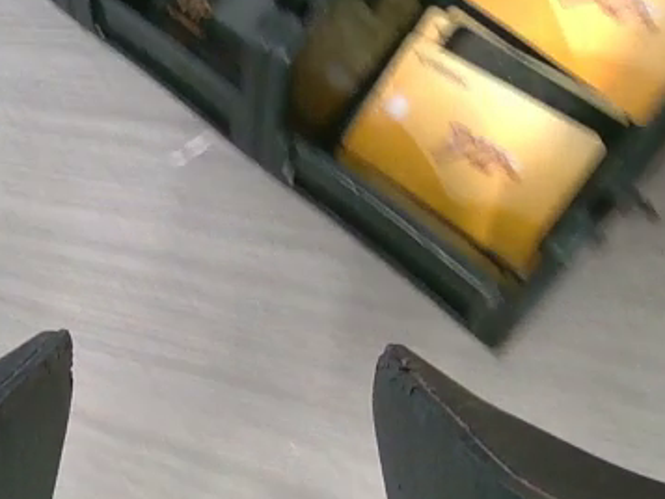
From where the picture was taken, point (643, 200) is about 278 millimeters away.
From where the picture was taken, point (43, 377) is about 123 millimeters away.
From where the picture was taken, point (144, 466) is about 339 millimeters away.
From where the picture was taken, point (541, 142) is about 284 millimeters away.
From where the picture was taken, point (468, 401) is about 113 millimeters away.
